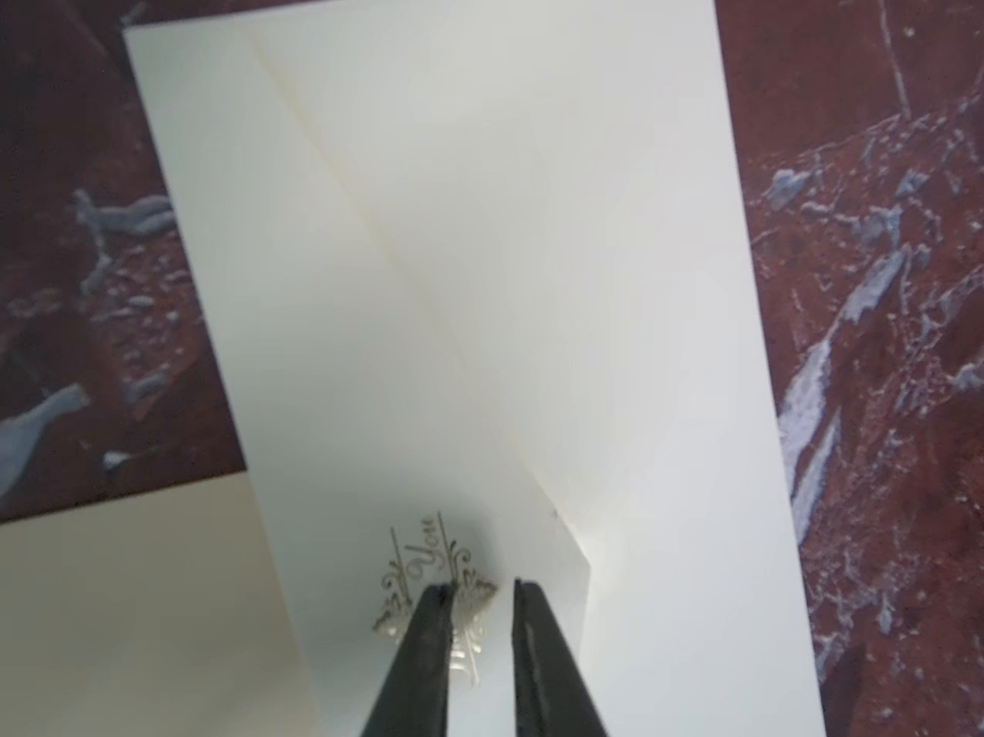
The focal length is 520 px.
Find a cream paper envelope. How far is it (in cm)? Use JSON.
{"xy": [448, 161], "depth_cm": 10.1}
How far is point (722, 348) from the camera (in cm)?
11.5
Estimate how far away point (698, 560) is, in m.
0.12
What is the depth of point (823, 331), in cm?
12.0
